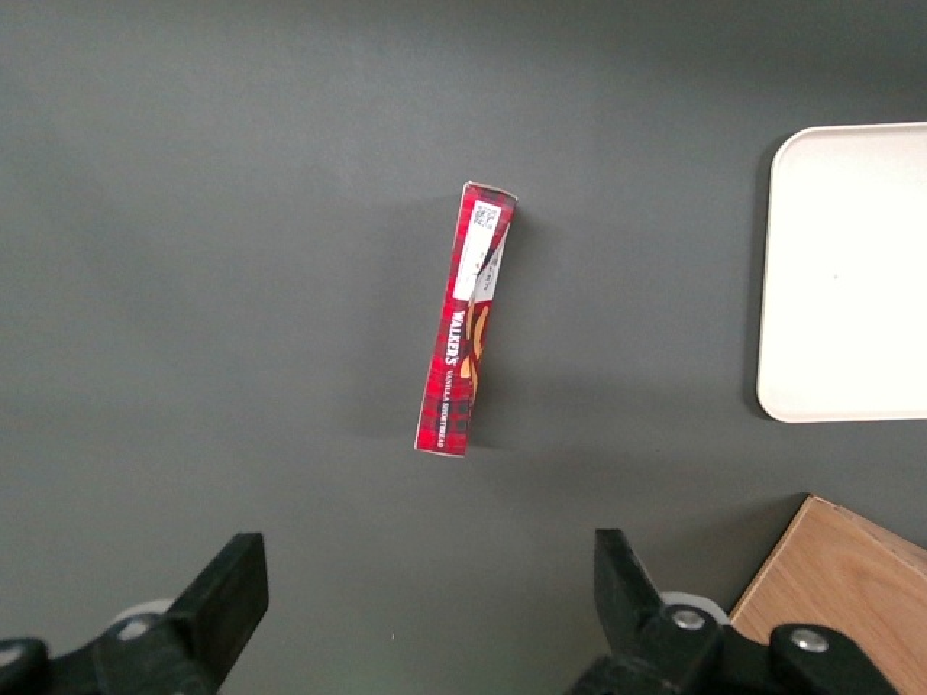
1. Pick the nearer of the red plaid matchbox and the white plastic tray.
The red plaid matchbox
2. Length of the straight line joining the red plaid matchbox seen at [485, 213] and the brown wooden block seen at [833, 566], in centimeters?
43.3cm
